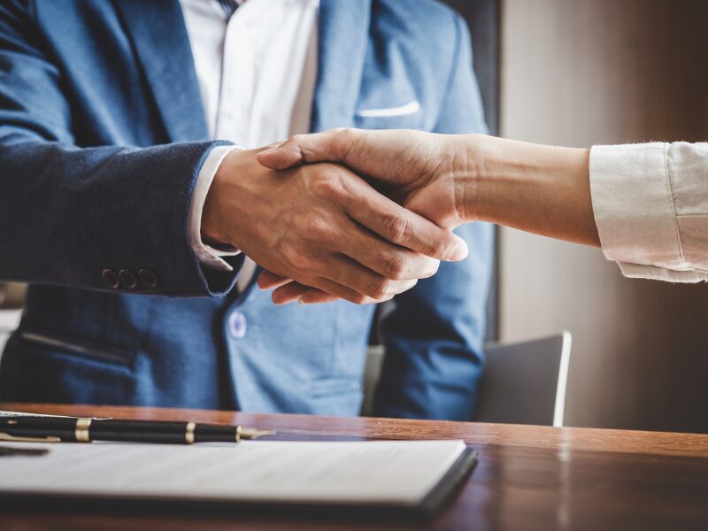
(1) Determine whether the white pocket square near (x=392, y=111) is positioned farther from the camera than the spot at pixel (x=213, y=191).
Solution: yep
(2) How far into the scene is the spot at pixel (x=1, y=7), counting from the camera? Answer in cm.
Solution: 104.3 centimeters, roughly.
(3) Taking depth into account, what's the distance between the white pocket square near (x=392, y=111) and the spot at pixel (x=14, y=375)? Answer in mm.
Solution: Roughly 527 millimeters in a straight line.
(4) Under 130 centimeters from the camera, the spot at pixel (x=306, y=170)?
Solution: yep
